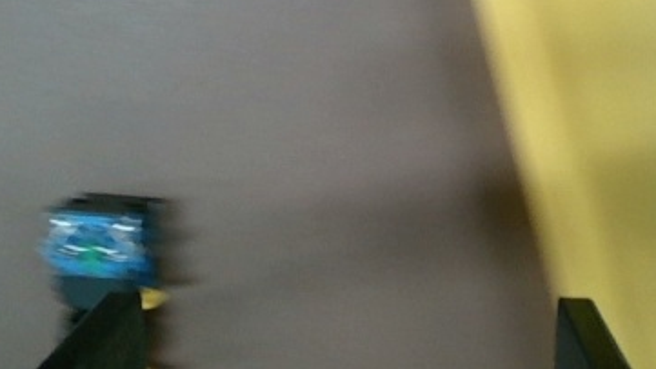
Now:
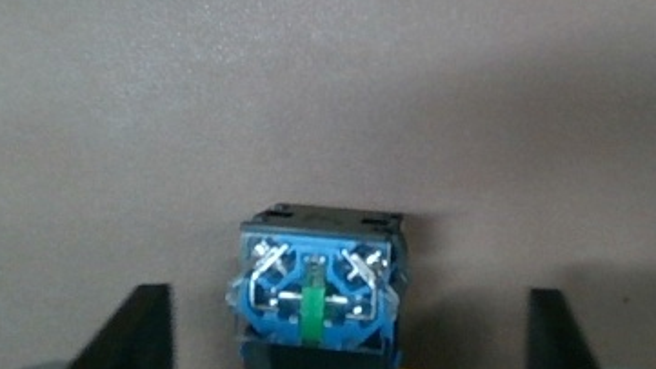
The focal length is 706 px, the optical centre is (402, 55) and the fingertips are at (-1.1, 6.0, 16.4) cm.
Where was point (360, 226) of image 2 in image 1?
[124, 209]
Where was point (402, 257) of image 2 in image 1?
[153, 225]
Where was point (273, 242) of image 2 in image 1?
[66, 219]
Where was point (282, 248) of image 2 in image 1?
[71, 222]
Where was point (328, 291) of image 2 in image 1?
[99, 246]
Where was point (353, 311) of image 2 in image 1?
[116, 256]
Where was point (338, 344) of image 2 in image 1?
[106, 274]
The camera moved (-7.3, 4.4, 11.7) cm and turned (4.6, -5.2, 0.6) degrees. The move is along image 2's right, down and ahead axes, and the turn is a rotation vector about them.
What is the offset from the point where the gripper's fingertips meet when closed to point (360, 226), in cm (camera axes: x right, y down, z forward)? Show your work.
In image 1: (124, 209)
Lens distortion: small
Without the rotation = (124, 209) rotated by (-4.6, 5.2, -0.6) degrees = (193, 266)
Disparity in x = 193 − 360 = -167 px
Pixels from centre = 193 − 402 = -209 px
Depth = (focal length × move right − pixels from centre × move ahead) / disparity = (706 × (-7.3) − (-209) × 11.7) / (-167) = (-5153.8 − (-2445.3)) / (-167) = -2708.5 / (-167) = 16.2 cm
Right of the camera = (x − centre x) × depth / focal length = (360 − 402) × 16.2 / 706 = -1.0 cm
Down from the camera = (y − centre y) × depth / focal length = (226 − 55) × 16.2 / 706 = 3.9 cm
Offset = (right, down, depth) − fingertips = (-1.0, 3.9, 16.2) − (-1.1, 6.0, 16.4) = (0.1, -2.1, -0.2) cm
Between the fingers? no
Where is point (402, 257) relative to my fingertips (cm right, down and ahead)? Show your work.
In image 1: (153, 225)
Lens distortion: small
Without the rotation = (153, 225) rotated by (-4.6, 5.2, -0.6) degrees = (220, 283)
Disparity in x = 220 − 402 = -182 px
Pixels from centre = 220 − 402 = -182 px
Depth = (focal length × move right − pixels from centre × move ahead) / disparity = (706 × (-7.3) − (-182) × 11.7) / (-182) = (-5153.8 − (-2129.4)) / (-182) = -3024.4 / (-182) = 16.6 cm
Right of the camera = (x − centre x) × depth / focal length = (402 − 402) × 16.6 / 706 = 0.0 cm
Down from the camera = (y − centre y) × depth / focal length = (257 − 55) × 16.6 / 706 = 4.7 cm
Offset = (right, down, depth) − fingertips = (0.0, 4.7, 16.6) − (-1.1, 6.0, 16.4) = (1.1, -1.3, 0.2) cm
Between the fingers? maybe
